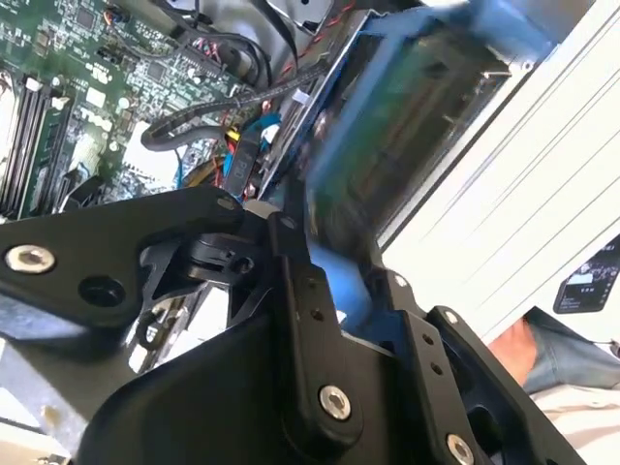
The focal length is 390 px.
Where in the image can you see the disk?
[407, 127]

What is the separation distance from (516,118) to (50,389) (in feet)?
1.241

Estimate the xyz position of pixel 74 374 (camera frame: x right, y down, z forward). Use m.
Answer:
(-0.039, 0.024, 0.064)

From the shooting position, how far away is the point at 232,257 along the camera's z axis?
0.107m

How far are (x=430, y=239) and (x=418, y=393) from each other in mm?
340

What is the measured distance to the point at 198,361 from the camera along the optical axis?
0.230 feet

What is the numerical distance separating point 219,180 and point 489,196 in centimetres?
26.0

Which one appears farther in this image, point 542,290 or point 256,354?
point 542,290

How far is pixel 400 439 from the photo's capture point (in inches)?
2.98

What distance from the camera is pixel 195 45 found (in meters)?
0.292

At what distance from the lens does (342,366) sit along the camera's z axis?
0.247ft

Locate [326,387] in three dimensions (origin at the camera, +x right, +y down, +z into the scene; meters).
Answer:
(0.003, 0.028, 0.069)

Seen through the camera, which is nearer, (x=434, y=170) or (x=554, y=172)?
(x=434, y=170)

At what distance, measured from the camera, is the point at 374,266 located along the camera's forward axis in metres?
0.129

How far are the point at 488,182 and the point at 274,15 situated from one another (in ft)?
0.854

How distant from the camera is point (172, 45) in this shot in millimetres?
295

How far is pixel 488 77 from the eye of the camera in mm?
167

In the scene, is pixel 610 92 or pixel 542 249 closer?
pixel 610 92
